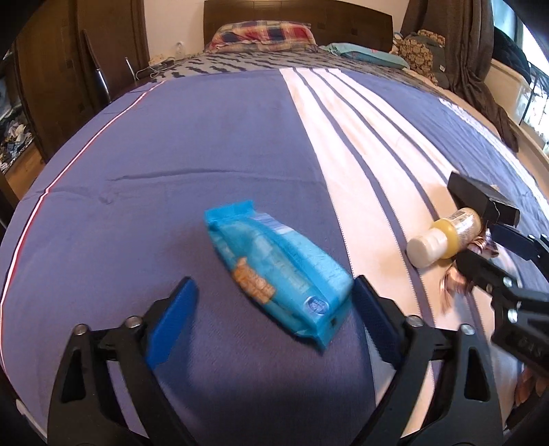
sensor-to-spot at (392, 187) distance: 17.7 cm
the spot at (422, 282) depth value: 11.6 cm
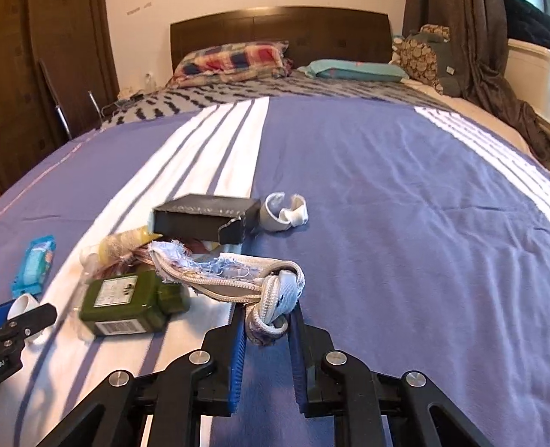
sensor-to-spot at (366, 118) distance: 54.2 cm
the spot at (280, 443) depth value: 9.4 cm
